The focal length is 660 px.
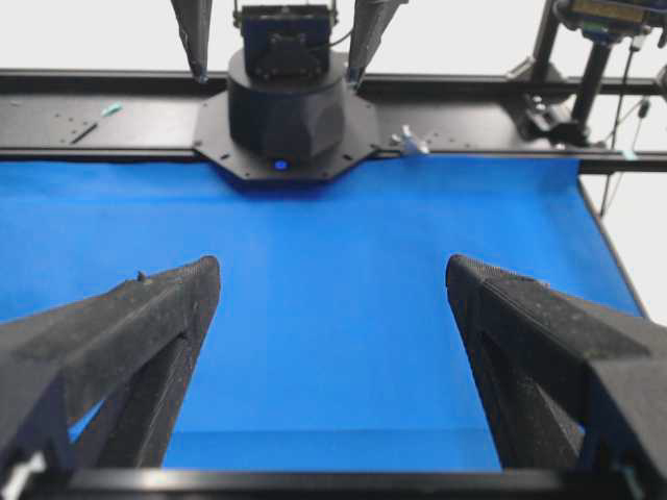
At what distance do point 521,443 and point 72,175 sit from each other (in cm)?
63.5

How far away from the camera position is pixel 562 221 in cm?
66.5

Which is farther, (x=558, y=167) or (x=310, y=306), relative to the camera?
(x=558, y=167)

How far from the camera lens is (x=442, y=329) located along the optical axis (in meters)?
0.558

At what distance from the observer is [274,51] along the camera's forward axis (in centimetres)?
64.2

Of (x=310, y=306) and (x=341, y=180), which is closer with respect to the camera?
(x=310, y=306)

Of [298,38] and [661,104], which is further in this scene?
[661,104]

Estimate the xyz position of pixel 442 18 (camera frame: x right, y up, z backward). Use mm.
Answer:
(186, 352, -1024)

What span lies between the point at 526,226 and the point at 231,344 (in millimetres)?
317

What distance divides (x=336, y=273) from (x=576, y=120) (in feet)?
1.286

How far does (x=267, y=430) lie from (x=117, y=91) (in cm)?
51.8

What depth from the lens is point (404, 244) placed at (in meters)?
0.632

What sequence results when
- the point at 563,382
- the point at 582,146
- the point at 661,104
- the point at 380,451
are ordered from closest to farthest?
the point at 563,382 → the point at 380,451 → the point at 582,146 → the point at 661,104

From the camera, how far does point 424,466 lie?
18.34 inches

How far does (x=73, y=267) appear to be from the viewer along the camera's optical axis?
0.594 m

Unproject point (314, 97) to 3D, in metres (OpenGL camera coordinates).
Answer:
(-0.008, 0.145, -0.648)

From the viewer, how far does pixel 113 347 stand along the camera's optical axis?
10.8 centimetres

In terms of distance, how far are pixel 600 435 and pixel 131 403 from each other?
3.49 inches

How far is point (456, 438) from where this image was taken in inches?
19.01

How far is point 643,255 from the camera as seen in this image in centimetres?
63.4

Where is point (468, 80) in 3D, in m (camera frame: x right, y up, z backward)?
(0.185, 0.209, -0.839)

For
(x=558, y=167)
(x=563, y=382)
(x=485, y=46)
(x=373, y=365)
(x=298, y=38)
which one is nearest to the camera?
(x=563, y=382)

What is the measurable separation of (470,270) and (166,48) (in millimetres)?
862
